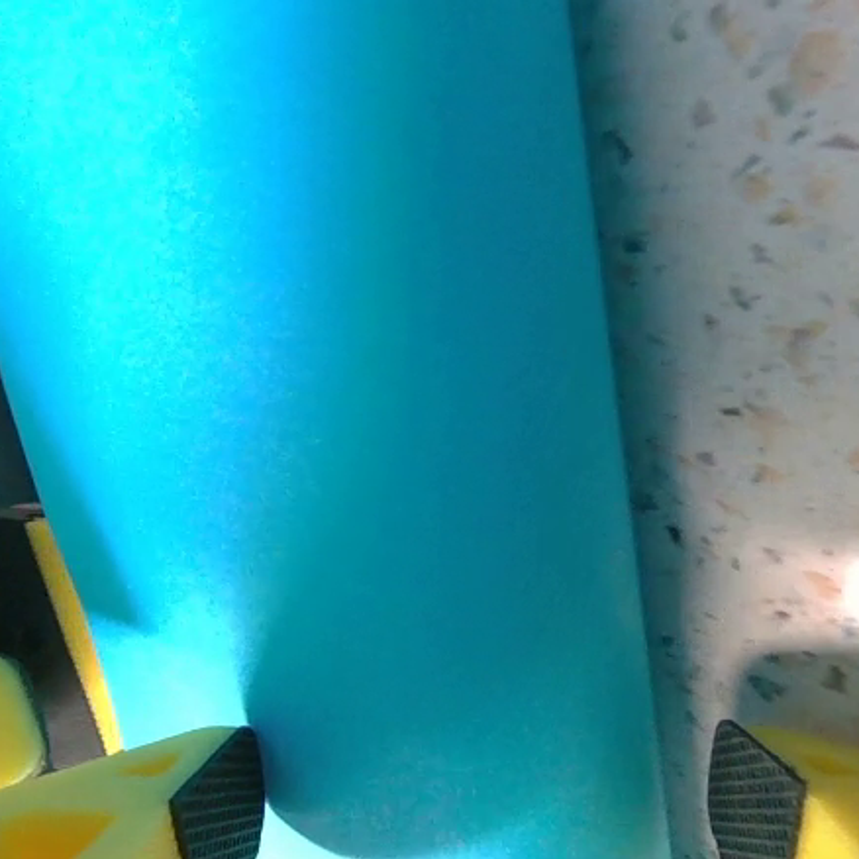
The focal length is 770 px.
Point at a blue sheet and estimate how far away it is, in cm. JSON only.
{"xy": [279, 240], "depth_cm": 7.1}
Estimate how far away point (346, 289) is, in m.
0.072
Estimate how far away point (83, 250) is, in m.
0.079
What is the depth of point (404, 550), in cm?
7.9
